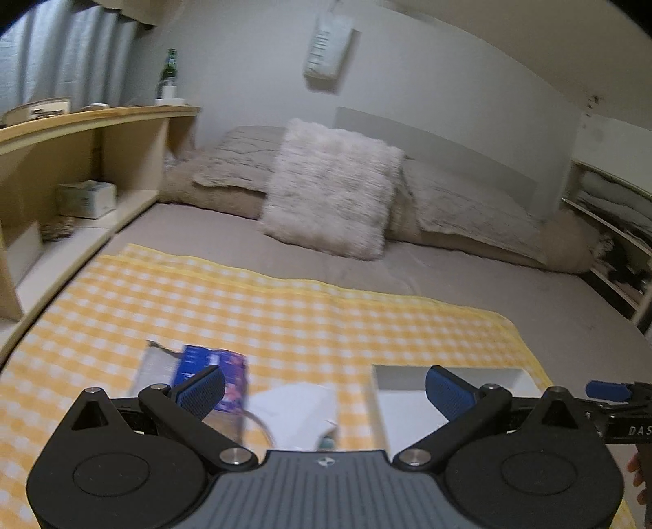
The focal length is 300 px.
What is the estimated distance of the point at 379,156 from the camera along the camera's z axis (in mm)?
790

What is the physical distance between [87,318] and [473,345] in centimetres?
72.8

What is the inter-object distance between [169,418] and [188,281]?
0.524m

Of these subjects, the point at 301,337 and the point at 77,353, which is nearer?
the point at 77,353

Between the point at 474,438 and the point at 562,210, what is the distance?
6.122 ft

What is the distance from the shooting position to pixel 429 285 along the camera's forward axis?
2.556 feet

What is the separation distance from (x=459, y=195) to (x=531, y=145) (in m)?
0.716

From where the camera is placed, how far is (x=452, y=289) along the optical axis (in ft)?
2.592

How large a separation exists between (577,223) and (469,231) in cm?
88.9

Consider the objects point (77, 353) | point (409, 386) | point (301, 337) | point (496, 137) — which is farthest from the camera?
point (496, 137)

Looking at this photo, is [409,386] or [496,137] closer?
[409,386]

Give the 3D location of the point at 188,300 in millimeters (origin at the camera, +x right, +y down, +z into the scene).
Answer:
(-241, 5, 501)

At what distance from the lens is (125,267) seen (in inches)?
20.05

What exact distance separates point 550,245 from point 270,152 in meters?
1.271

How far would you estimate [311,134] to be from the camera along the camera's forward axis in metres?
0.778

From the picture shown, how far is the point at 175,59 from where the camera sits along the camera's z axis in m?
0.823

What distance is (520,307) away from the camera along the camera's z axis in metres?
0.799

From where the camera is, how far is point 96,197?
568 millimetres

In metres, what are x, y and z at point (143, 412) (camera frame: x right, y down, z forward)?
(-0.059, 0.037, 0.081)

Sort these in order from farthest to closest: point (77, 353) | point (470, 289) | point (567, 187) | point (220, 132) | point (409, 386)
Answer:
point (567, 187) > point (220, 132) > point (470, 289) > point (409, 386) > point (77, 353)

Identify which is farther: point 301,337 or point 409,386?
point 301,337

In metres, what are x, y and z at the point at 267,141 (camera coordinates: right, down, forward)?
(-0.190, -0.512, 0.894)

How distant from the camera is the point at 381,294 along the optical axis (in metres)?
0.686
